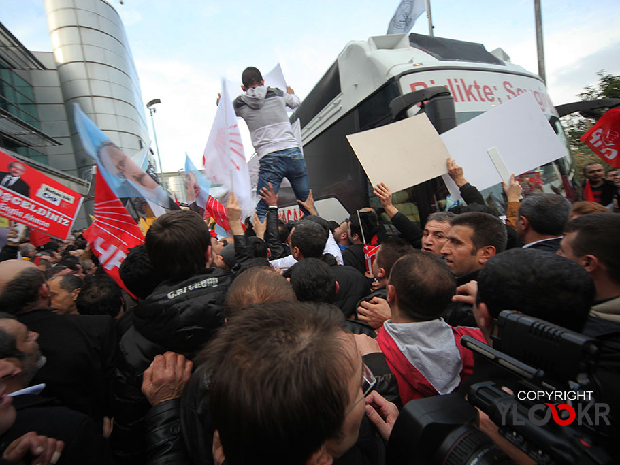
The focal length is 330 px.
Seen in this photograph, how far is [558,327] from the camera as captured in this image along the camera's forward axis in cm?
82

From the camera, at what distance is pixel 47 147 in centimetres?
1973

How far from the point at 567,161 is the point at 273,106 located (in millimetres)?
3612

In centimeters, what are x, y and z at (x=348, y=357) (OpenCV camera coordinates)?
(9, 30, 80)

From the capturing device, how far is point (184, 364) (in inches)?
54.4

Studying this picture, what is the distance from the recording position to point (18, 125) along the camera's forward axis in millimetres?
14896

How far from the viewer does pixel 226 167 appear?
3357mm

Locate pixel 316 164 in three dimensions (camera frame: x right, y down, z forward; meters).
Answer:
(0.13, -1.34, 6.49)

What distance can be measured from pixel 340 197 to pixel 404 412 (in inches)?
187

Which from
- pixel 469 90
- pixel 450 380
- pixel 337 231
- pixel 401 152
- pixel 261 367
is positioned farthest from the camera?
pixel 337 231

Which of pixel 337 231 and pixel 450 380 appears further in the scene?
pixel 337 231

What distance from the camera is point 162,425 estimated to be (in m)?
1.22

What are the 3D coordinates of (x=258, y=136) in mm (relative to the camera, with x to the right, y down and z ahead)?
(-616, -1157, 3953)

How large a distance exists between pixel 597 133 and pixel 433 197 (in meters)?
2.81

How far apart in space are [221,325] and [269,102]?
3.10 metres

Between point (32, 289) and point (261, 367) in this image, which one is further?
point (32, 289)

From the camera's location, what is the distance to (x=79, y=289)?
2590 millimetres

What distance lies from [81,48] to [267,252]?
25.0 m

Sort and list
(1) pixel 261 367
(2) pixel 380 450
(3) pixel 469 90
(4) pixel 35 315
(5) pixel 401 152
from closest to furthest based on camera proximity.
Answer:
(1) pixel 261 367 → (2) pixel 380 450 → (4) pixel 35 315 → (5) pixel 401 152 → (3) pixel 469 90

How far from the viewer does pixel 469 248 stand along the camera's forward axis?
2.23 meters

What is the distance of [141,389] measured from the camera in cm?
137

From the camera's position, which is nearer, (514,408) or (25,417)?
(514,408)

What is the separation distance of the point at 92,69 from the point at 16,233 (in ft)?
70.9
